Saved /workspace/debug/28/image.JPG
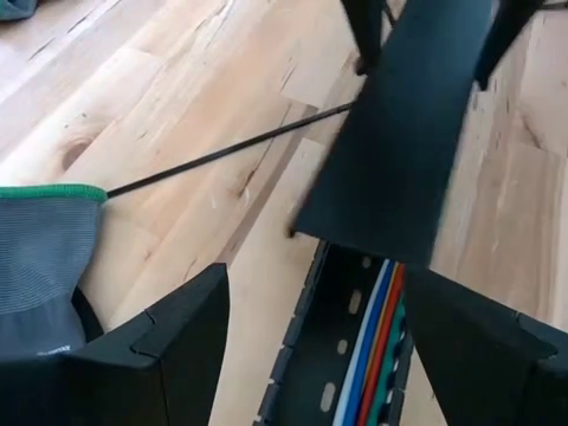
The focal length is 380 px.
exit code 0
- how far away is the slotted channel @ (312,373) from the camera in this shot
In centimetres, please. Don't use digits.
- Nineteen centimetres
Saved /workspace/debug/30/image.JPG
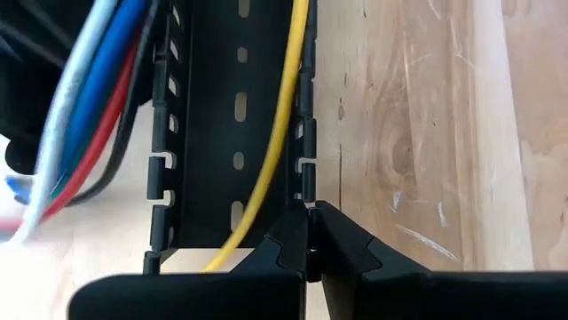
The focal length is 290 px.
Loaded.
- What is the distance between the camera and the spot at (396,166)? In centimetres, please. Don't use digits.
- Thirteen centimetres
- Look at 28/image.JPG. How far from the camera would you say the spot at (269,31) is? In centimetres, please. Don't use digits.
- Thirty-three centimetres
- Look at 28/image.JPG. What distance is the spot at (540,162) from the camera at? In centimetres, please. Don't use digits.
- Twenty-six centimetres
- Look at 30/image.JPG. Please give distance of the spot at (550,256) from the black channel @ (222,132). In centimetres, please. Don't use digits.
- Fifteen centimetres
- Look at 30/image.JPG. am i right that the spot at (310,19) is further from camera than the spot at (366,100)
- No
